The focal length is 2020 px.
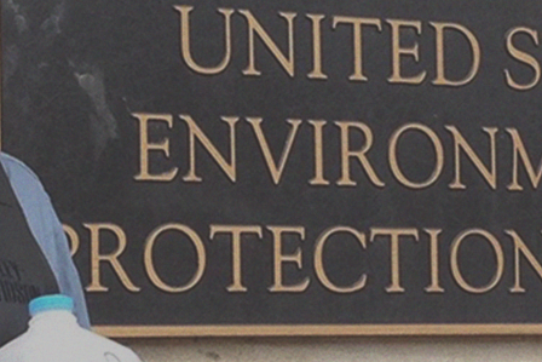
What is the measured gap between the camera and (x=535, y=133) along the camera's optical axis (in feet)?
14.7

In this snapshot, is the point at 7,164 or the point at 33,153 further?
the point at 33,153

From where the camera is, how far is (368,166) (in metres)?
4.31

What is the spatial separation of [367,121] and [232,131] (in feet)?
1.02

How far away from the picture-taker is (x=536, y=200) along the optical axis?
4455 mm

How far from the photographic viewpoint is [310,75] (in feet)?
14.1

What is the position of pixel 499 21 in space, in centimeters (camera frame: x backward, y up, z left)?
(-447, 35, -50)

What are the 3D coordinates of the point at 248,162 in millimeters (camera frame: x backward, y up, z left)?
(-4206, 38, 47)

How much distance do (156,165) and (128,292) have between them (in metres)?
0.27

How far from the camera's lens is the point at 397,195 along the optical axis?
14.2ft

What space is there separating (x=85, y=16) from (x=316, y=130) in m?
0.55

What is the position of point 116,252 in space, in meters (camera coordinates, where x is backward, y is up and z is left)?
(-4.06, -0.14, 0.31)

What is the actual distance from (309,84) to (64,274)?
4.13 ft

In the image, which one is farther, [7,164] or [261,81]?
[261,81]

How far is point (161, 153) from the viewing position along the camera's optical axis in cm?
413

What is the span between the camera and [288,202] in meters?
4.23

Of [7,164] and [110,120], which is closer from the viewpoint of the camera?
[7,164]

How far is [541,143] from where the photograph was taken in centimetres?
448

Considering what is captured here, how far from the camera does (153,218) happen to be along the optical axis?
411 cm

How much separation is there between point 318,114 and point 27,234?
1392 millimetres

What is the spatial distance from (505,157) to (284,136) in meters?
0.52
